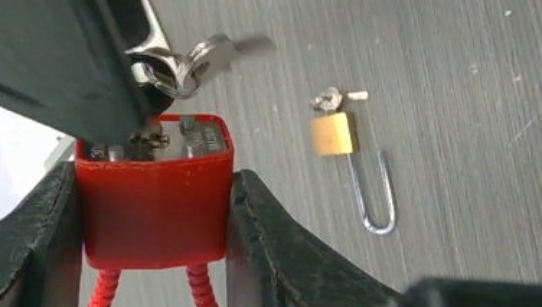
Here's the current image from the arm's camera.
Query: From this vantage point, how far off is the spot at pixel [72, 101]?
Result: about 107 mm
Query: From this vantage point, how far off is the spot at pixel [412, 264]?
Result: about 401 mm
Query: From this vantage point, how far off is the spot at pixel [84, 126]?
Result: about 111 mm
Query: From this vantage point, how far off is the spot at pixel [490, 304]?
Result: about 40 mm
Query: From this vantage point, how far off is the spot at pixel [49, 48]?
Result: about 100 mm
